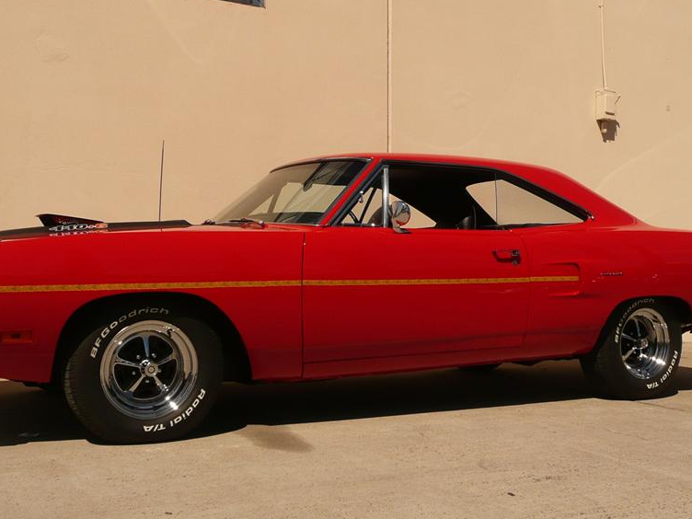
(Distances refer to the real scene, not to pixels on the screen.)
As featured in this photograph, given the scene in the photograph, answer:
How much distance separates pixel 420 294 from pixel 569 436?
994 millimetres

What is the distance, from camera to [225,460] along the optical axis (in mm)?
3397

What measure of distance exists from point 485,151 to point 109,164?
11.9 ft

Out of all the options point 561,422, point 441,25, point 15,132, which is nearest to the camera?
point 561,422

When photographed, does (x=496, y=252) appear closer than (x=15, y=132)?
Yes

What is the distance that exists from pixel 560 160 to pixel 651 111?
60.2 inches

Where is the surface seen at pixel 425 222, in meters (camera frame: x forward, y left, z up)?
(4.81, -0.47, 0.22)

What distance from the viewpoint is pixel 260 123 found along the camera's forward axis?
22.0 feet

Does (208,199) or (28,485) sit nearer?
(28,485)

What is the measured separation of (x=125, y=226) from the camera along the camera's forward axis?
13.5 ft

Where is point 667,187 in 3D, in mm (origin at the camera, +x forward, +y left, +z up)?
(9197, -3625, 815)

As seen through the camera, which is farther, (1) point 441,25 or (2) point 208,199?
(1) point 441,25

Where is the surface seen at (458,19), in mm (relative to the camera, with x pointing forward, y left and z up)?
(7810, -1081, 2299)

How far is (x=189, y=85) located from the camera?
6.43m

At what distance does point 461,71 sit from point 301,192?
394cm

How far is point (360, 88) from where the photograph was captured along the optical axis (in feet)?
23.6

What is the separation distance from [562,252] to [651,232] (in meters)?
0.76

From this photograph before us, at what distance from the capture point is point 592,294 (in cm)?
468

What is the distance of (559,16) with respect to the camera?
847cm

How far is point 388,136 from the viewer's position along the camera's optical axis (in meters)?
7.35

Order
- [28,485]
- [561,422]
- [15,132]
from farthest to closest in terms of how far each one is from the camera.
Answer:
[15,132] → [561,422] → [28,485]

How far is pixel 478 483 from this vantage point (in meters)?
3.12

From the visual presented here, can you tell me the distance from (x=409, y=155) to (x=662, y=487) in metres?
2.22
